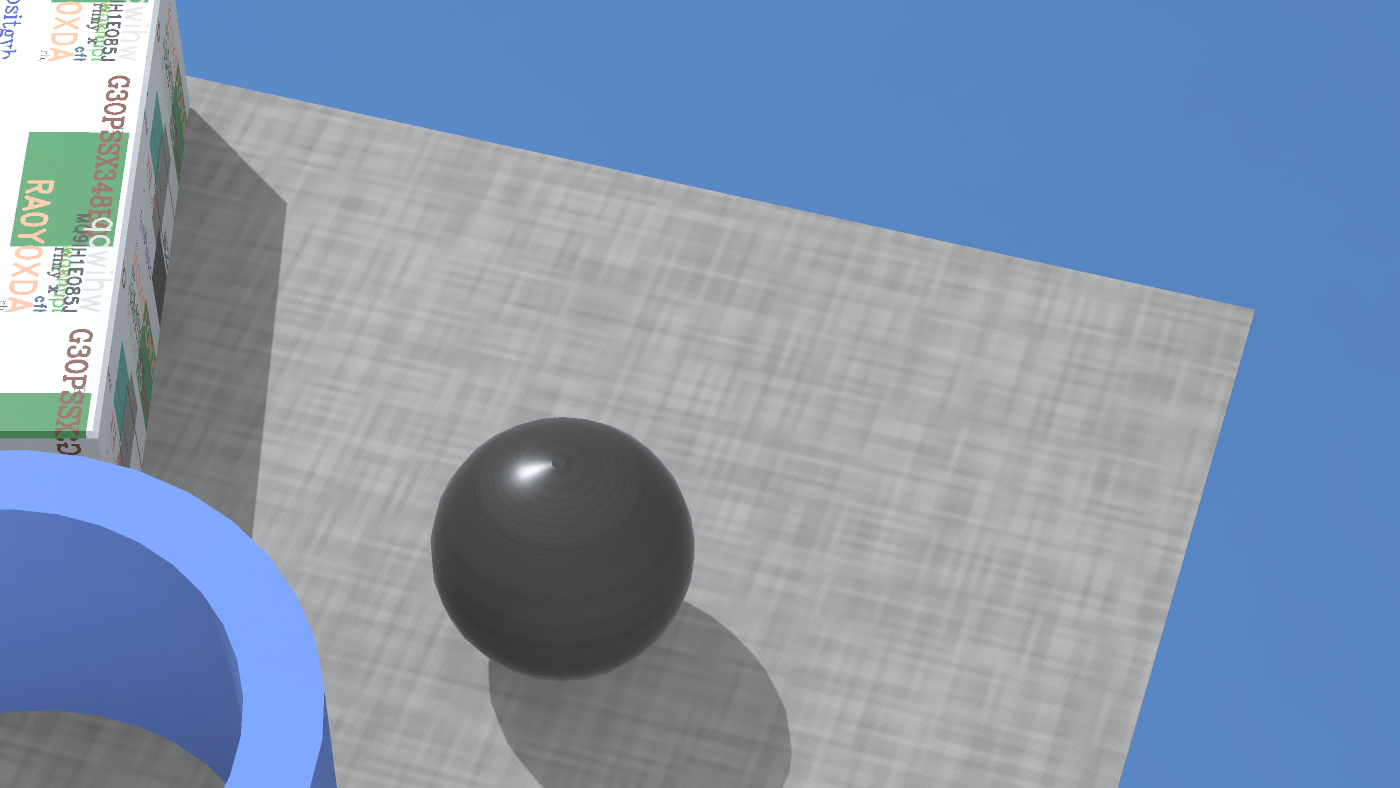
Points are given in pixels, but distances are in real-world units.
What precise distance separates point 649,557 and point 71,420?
8.9 centimetres

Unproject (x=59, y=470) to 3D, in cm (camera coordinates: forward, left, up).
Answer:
(54.6, 9.2, -1.1)

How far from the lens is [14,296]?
1.913 ft

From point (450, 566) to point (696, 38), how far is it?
1.087m

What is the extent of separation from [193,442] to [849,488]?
10.6cm

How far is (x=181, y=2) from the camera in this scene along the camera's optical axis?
164.9 centimetres

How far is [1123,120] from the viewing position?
159.9 cm

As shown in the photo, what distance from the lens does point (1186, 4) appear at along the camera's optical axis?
1.646 metres

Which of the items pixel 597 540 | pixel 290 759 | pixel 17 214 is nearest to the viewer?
pixel 290 759

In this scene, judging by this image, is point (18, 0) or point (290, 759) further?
point (18, 0)

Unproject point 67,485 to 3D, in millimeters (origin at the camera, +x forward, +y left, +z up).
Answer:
(545, 91, -13)

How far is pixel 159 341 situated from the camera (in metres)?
0.628

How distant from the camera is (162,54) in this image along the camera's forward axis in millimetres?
631

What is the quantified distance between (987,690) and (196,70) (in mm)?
1088

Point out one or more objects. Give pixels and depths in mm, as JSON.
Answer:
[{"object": "ball", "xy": [562, 549], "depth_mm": 553}]

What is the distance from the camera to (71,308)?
0.581m

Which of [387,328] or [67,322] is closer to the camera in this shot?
[67,322]

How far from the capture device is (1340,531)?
145.1cm
